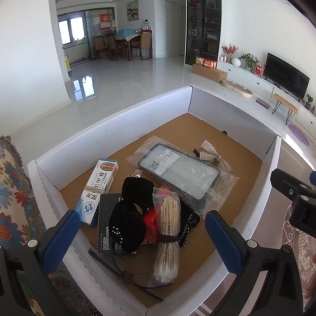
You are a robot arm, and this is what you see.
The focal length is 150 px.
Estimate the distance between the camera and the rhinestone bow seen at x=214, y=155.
28.6 cm
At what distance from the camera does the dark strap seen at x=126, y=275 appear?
14.8 cm
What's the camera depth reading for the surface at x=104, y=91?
195.0 cm
